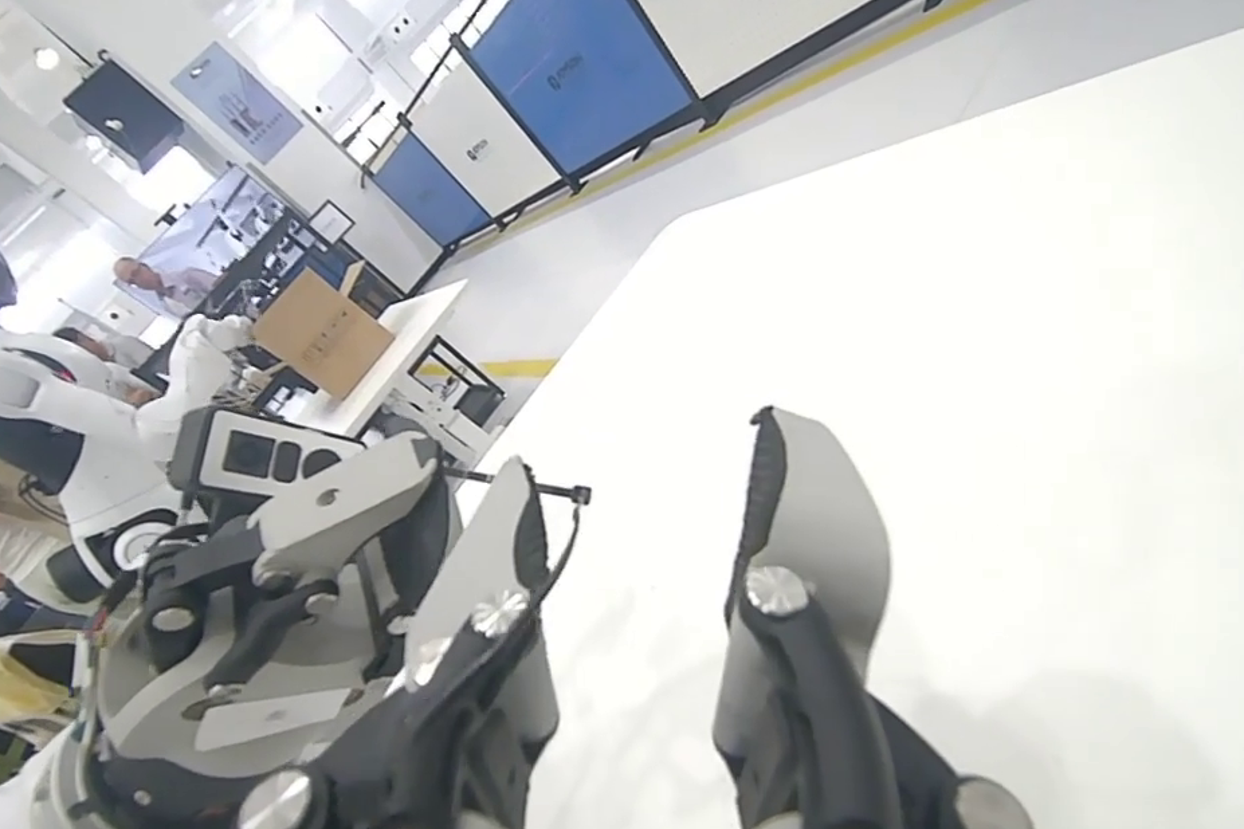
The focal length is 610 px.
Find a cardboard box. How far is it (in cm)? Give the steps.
Pixel: (312, 329)
Endpoints: (295, 368), (348, 301)
Span in the image = sqrt((348 - 295)**2 + (368 - 301)**2) = 85 px
True span ~ 21.7 cm
Depth = focal length * true span / span in the image = 610 * 21.7 / 85 = 155.7 cm
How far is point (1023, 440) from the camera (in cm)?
25.2
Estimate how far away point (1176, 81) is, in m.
0.310
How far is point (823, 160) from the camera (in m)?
1.968
